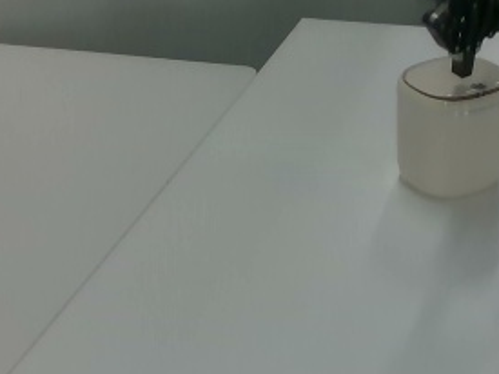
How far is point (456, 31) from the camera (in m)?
1.29
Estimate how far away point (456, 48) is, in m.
1.27
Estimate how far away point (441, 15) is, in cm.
123.8
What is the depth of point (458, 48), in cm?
127.5
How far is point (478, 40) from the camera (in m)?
1.29
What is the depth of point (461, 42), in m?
1.28
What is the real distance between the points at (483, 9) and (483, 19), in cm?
1.0
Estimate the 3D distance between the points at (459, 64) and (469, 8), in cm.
8.0
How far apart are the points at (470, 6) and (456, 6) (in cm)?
1.8
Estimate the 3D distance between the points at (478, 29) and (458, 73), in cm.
5.7
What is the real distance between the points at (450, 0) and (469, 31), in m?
0.05
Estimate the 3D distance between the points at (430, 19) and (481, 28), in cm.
7.1
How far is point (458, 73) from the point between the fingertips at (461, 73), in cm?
1.7
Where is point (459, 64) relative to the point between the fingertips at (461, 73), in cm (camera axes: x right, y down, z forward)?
-0.7, -0.6, -2.2
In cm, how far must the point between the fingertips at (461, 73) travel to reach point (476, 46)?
4.3
